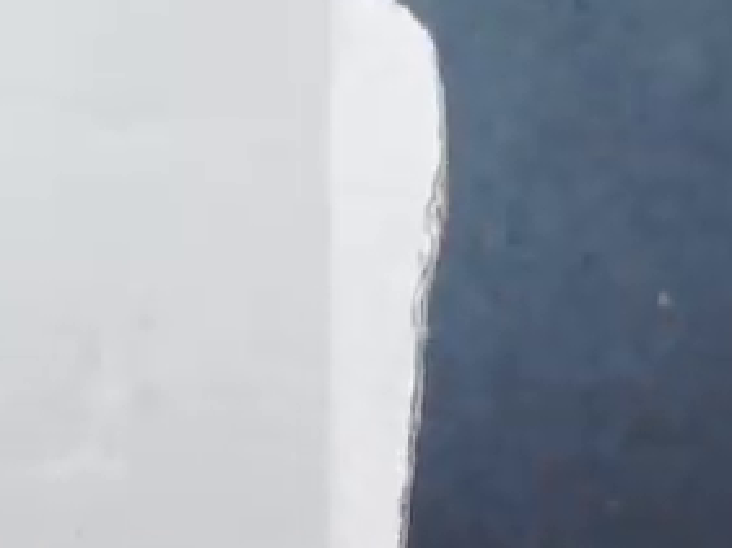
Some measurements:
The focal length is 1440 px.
> What's the as-the-crow-flies distance from the spot at pixel x=523, y=546 to the spot at pixel x=458, y=323? [millimetres] Return JSON.
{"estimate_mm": 62}
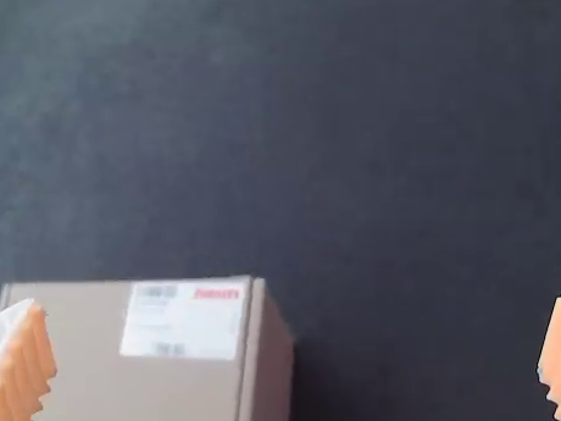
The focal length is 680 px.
> What's the as-the-crow-flies distance from the white label at x=184, y=321 to the spot at pixel x=209, y=109? [millimetres] Return JSON.
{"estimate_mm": 273}
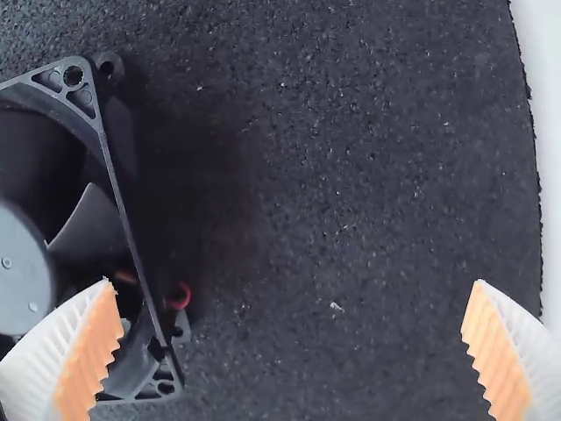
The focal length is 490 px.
> What's the as-the-crow-flies distance from the spot at pixel x=513, y=296 to the fan at x=53, y=238? [millimetres] Return JSON.
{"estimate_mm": 152}
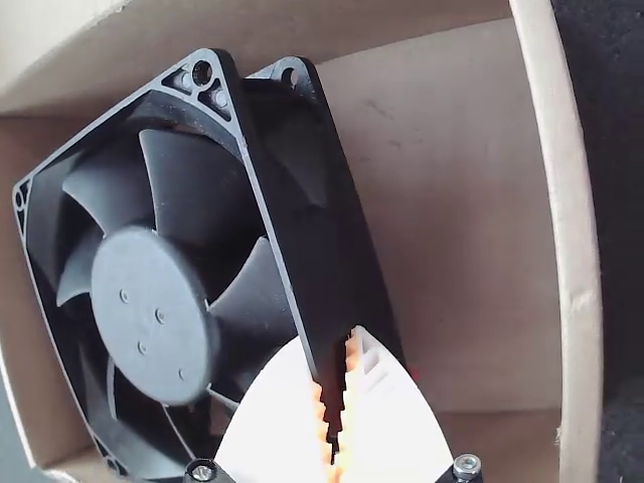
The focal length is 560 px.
> What's the as-the-crow-flies distance from the box wall at x=462, y=181 to the spot at pixel x=509, y=77? [millimetres] Return JSON.
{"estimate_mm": 37}
